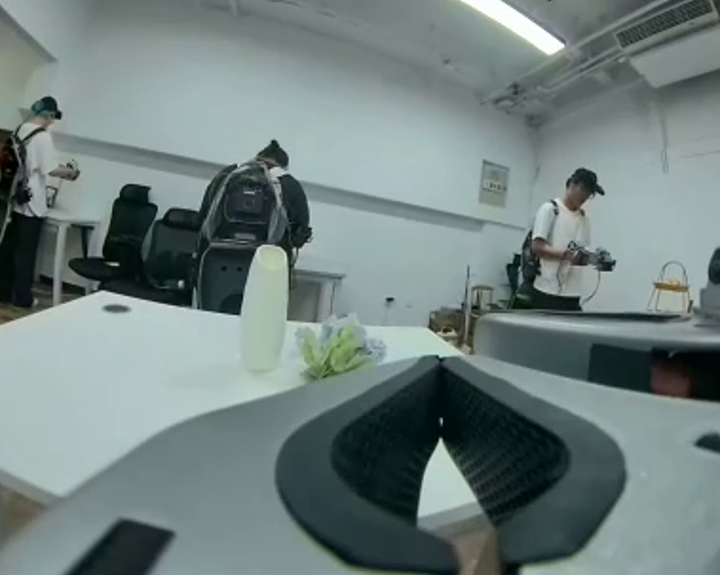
the spot at pixel <485, 255> distance from viewpoint: 11 ft
d(the spot at pixel <629, 241>, the spot at pixel <530, 112>): 7 ft
measured depth of the spot at pixel <686, 90>: 4 ft
the spot at pixel <339, 217> z-depth: 9 ft
the spot at pixel <656, 200> vs the spot at pixel <530, 112> closest: The spot at pixel <656, 200>
depth reading for the spot at pixel <643, 33>: 3 ft
